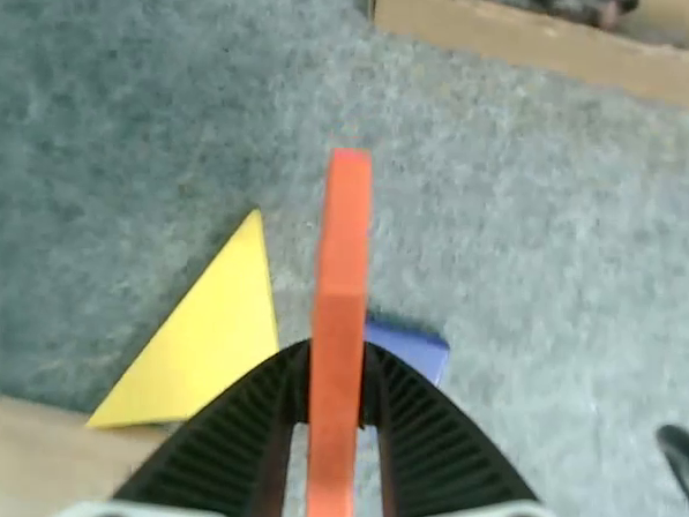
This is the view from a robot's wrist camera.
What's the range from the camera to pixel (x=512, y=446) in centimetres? Approximately 19.1 centimeters.
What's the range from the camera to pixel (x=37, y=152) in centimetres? Approximately 18.0 centimeters.
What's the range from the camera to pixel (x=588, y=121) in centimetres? Approximately 17.4 centimeters.
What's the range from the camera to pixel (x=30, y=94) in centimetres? Approximately 17.7 centimeters.
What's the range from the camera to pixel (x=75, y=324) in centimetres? Approximately 18.8 centimeters.
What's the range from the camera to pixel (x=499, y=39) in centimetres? Approximately 14.8 centimeters.
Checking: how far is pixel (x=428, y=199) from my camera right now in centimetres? Approximately 17.9 centimeters.
